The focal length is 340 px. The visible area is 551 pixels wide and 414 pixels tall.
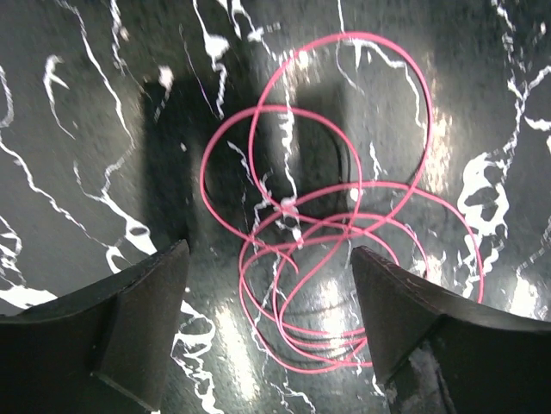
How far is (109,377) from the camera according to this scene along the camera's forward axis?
0.075 meters

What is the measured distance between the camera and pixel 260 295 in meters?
0.169

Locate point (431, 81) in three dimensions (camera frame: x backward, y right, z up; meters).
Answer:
(-0.131, 0.061, 0.051)

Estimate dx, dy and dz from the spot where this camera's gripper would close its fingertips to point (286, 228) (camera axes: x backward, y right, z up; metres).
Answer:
(-0.004, 0.006, 0.011)

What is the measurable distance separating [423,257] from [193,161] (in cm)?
12.1

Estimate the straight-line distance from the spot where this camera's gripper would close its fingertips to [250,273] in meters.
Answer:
0.020

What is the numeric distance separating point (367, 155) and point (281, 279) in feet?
0.234

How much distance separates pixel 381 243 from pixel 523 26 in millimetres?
101

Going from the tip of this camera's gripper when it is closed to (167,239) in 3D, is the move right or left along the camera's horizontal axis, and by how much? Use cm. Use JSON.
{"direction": "left", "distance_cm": 4.7}

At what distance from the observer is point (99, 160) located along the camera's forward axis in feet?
0.429

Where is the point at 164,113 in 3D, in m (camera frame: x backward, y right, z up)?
(-0.126, -0.042, 0.036)

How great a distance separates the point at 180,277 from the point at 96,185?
0.165 ft

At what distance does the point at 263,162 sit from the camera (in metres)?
0.138

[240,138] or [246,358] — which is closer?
[240,138]

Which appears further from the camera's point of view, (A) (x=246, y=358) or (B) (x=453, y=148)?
(A) (x=246, y=358)

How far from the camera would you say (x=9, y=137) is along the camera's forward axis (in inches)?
4.85

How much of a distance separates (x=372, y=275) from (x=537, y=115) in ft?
0.334

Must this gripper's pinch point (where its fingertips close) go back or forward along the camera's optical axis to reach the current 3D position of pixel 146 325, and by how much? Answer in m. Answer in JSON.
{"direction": "back", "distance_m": 0.051}

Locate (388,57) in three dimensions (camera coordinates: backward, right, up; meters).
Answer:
(-0.126, 0.042, 0.057)

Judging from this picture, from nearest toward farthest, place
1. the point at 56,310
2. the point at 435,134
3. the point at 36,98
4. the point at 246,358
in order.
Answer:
the point at 56,310, the point at 36,98, the point at 435,134, the point at 246,358

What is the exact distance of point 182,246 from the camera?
0.139 metres

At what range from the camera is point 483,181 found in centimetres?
15.4

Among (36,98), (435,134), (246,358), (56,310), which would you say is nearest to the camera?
(56,310)

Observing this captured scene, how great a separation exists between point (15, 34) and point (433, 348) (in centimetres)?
15.6

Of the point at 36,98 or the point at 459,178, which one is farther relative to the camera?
the point at 459,178

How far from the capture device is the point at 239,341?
0.181 m

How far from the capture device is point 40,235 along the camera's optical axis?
14.2cm
